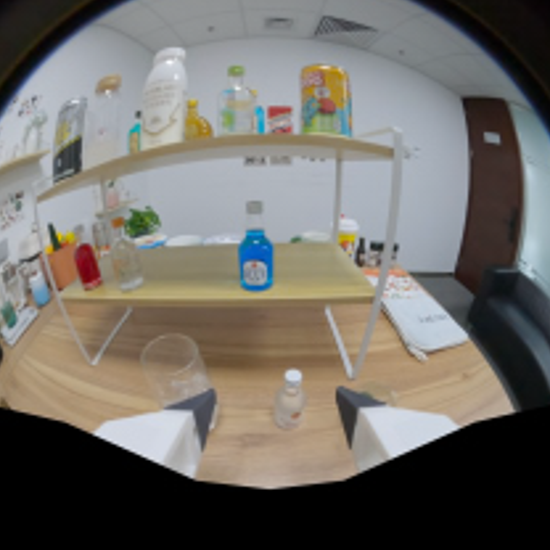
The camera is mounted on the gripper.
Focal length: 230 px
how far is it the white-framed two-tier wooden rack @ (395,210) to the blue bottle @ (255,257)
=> Roughly 15.8 cm.
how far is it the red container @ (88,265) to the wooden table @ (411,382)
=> Roughly 53.9 cm.
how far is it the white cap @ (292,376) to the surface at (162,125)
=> Roughly 29.7 cm.
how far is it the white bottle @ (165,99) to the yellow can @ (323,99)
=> Roughly 16.2 cm.
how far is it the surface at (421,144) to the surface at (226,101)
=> Roughly 248.8 cm.
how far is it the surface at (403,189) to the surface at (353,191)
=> Roughly 56.8 cm.
